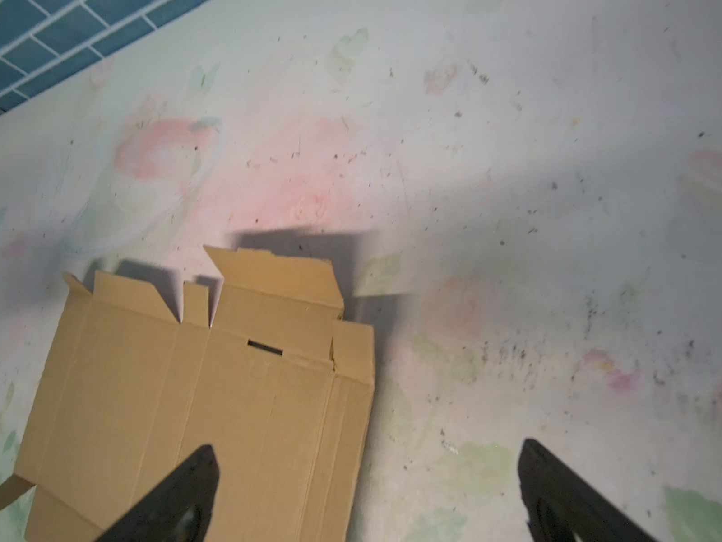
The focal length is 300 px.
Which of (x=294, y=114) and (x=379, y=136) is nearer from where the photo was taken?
(x=379, y=136)

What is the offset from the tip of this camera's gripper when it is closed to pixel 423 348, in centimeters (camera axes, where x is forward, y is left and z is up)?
(12.4, -4.5, 0.2)

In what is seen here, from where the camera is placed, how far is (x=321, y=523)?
0.213m

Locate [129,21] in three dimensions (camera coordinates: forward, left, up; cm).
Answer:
(47.2, 34.4, 34.6)

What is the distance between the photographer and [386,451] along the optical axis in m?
0.209

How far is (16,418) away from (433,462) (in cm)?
50.9

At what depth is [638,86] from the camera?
0.675 feet

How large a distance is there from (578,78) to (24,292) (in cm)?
67.7

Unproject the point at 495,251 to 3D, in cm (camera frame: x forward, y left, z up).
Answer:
(21.4, -9.4, 1.2)

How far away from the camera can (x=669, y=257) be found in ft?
0.586

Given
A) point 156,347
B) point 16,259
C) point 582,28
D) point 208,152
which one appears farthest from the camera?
point 16,259

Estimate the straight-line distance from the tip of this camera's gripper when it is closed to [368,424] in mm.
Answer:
133

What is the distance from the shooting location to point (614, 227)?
0.192 m

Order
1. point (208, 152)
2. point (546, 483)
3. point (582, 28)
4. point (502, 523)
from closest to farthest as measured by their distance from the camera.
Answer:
point (546, 483), point (502, 523), point (582, 28), point (208, 152)

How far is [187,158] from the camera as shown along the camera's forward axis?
36.1cm

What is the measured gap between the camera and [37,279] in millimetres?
422

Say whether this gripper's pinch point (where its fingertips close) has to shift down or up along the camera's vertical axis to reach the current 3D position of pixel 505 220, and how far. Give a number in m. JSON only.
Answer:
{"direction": "up", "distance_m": 0.087}

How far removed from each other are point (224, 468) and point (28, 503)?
11.18 inches

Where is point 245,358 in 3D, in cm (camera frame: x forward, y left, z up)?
(26.8, 10.2, -7.3)

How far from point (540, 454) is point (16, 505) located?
55.3 centimetres

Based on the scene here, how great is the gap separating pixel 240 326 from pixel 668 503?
30.6cm

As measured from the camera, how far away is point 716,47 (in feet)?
0.641

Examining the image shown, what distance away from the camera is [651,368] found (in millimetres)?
170

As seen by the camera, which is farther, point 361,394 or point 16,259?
point 16,259

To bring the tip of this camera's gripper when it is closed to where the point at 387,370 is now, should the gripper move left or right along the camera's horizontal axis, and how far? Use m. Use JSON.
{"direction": "right", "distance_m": 0.020}

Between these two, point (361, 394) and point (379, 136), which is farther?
point (379, 136)

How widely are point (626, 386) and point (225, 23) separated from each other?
52.1 centimetres
